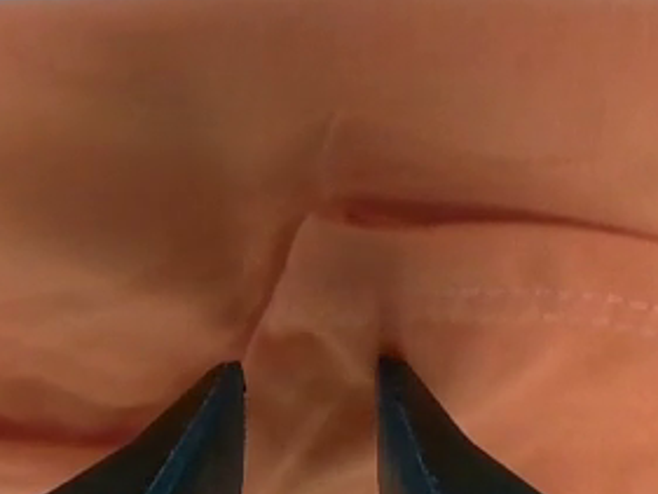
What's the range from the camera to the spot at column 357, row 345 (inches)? 6.2 inches
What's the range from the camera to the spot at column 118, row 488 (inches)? 3.7 inches
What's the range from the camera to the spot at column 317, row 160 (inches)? 5.6 inches
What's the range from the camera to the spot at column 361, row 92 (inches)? 5.4 inches
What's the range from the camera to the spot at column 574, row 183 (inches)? 5.5 inches
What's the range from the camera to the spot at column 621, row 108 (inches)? 5.2 inches
